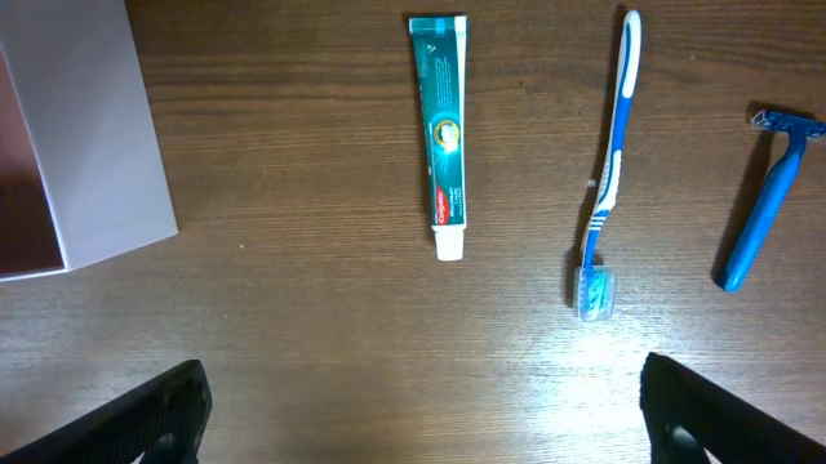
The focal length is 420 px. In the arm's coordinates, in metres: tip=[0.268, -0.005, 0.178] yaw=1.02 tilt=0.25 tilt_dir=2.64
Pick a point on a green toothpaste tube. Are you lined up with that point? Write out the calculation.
Green toothpaste tube: at (436, 32)
Where the gripper would land: (414, 233)
Gap right in the image ≈ 0.012 m
Gap up in the image ≈ 0.124 m
Image right, in the arm's axes = (cos(yaw), sin(yaw)) = (cos(1.02), sin(1.02)) = (0.523, 0.852)
Image up, in the arm's axes = (-sin(yaw), cos(yaw)) = (-0.852, 0.523)
Move = gap right × image right + gap up × image up = 0.012 × (0.523, 0.852) + 0.124 × (-0.852, 0.523) = (-0.099, 0.075) m
New position = tip + move = (0.268, -0.005) + (-0.099, 0.075) = (0.169, 0.070) m
Distance to move = √((-0.099)² + 0.075²) = 0.124 m
Lined up (within 0.02 m)? 0.124 ≥ 0.02, so no
